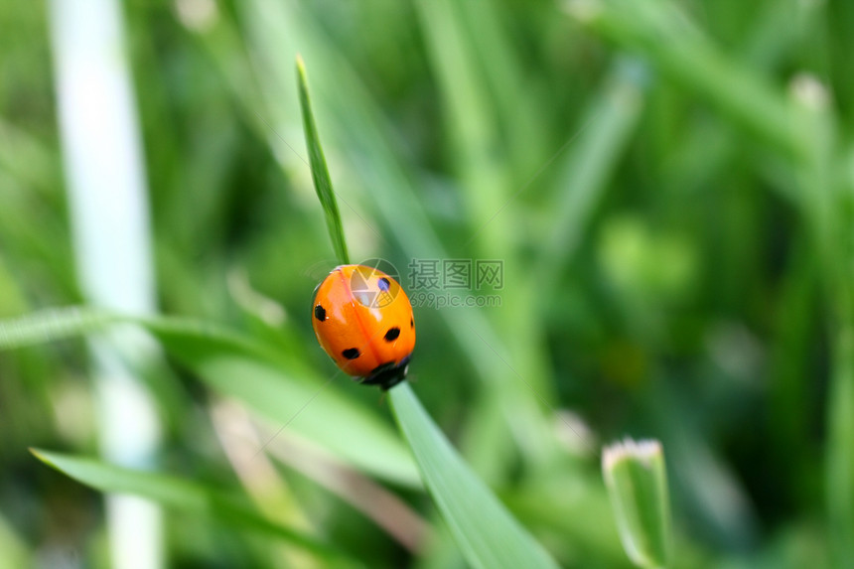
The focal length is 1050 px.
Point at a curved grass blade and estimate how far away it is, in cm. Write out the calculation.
Pixel: (182, 499)
Opposite edges: (30, 449), (352, 562)
Size in pixels = sqrt((352 - 30)**2 + (562 - 449)**2) = 341 px
Physical size ~ 2.0 cm
Depth = focal length * physical size / size in pixels = 1050 * 2.0 / 341 = 6.2 cm
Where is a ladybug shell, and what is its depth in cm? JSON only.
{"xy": [364, 324], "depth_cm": 5.5}
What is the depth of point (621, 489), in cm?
5.3
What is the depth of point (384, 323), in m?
0.055
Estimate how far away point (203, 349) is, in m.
0.060
